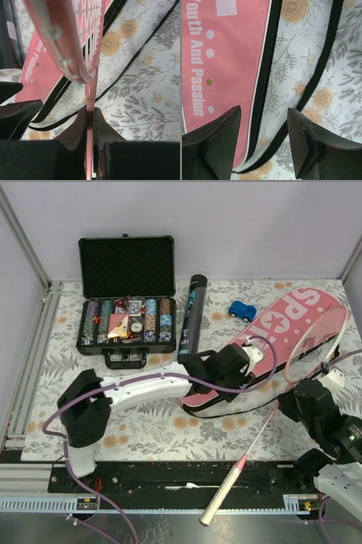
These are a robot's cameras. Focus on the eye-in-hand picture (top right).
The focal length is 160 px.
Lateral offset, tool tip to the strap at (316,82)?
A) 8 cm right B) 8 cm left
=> A)
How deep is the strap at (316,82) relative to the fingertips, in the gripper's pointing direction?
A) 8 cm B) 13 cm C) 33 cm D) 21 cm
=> A)
